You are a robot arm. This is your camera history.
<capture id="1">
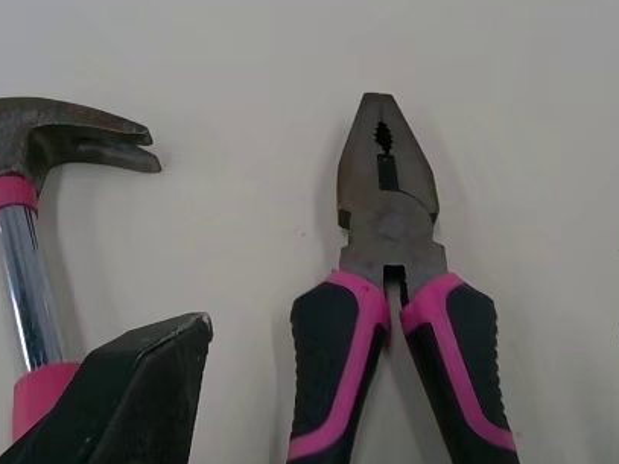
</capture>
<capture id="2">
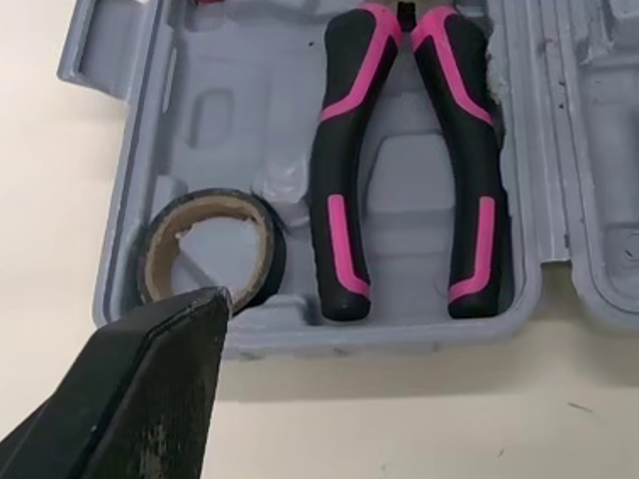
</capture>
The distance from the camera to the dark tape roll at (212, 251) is 19.7 centimetres.
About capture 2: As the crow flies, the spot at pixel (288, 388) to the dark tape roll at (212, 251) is 4.5 centimetres.
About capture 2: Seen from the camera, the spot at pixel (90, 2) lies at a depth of 21.7 centimetres.
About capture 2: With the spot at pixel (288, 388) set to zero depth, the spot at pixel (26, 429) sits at -11.8 centimetres.
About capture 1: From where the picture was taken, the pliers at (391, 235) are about 14.7 centimetres away.
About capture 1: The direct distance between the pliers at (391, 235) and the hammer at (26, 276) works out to 8.6 centimetres.
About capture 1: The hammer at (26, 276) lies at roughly 14.5 centimetres from the camera.
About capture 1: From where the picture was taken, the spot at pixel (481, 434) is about 12.1 centimetres away.
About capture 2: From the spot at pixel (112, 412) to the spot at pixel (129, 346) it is 1.0 centimetres.
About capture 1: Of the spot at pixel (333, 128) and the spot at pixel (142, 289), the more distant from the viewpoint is the spot at pixel (333, 128).
